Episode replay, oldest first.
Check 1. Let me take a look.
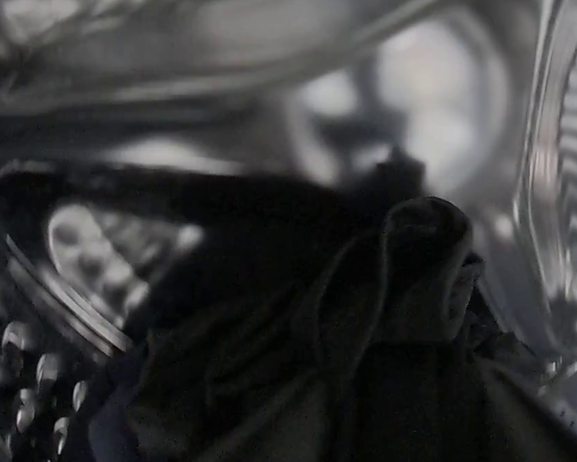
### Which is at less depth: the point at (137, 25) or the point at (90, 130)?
point at (137, 25)

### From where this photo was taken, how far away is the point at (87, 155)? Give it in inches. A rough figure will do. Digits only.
7

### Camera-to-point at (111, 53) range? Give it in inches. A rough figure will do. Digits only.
6

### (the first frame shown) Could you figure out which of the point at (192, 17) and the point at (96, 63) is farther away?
point at (96, 63)

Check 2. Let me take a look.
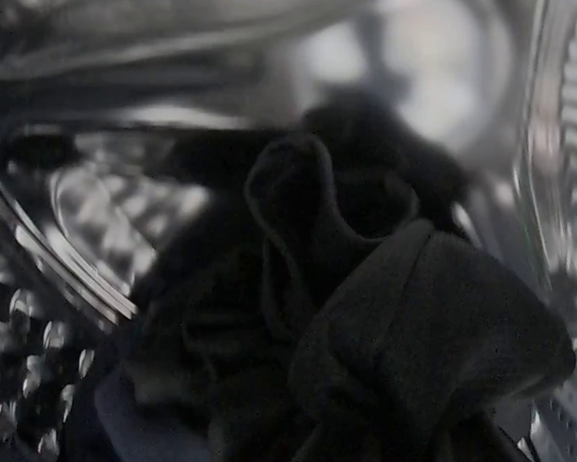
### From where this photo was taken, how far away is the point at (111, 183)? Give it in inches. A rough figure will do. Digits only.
8

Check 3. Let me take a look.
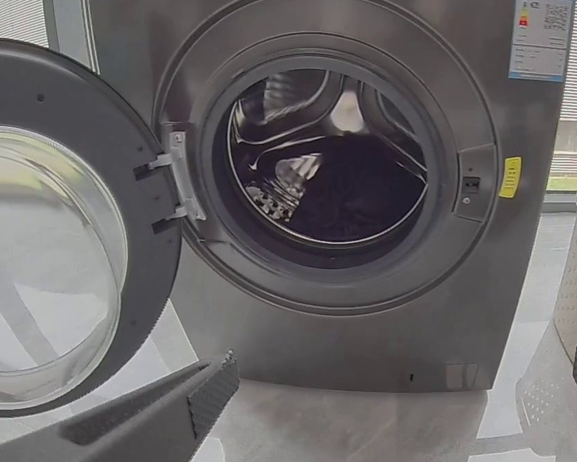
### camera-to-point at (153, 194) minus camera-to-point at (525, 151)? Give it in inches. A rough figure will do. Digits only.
5

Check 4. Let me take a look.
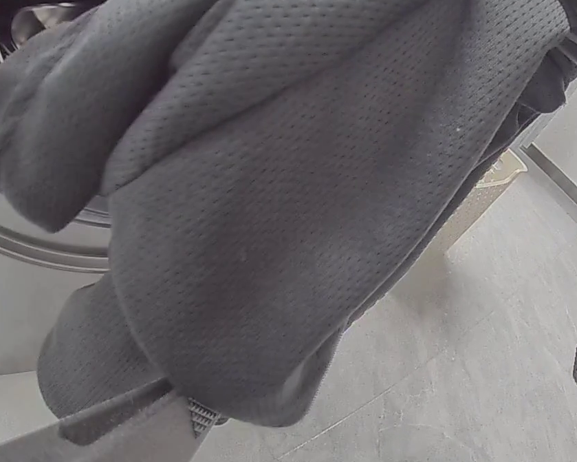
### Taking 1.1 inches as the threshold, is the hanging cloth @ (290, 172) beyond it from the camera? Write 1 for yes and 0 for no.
1

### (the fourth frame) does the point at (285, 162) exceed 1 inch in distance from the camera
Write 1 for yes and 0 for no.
1

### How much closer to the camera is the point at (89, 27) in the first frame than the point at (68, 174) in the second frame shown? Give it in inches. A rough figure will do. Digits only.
2

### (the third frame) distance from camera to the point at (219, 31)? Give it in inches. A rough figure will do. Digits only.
15

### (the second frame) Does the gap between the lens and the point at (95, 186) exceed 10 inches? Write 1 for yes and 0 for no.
0

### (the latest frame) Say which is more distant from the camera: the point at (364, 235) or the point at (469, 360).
point at (469, 360)

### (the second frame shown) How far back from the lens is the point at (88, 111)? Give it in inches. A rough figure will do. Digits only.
7

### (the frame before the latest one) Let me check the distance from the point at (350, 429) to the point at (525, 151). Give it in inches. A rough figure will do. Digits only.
23

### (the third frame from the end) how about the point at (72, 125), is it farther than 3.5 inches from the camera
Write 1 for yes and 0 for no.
1

